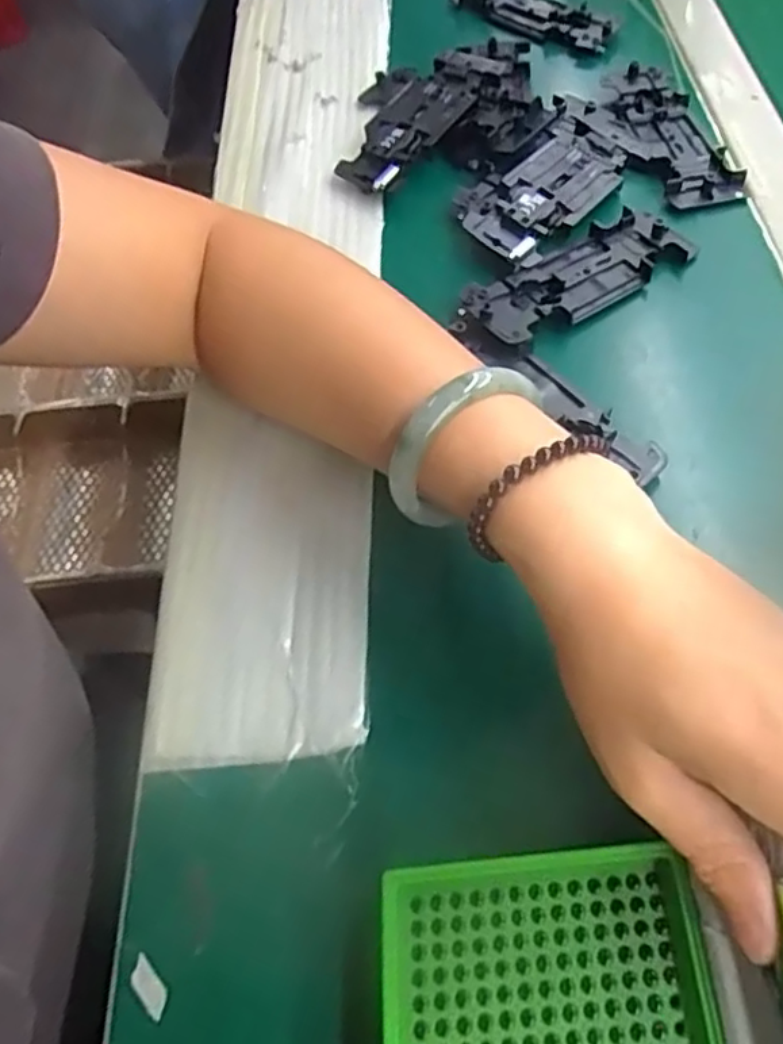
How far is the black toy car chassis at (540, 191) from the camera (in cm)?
43.8
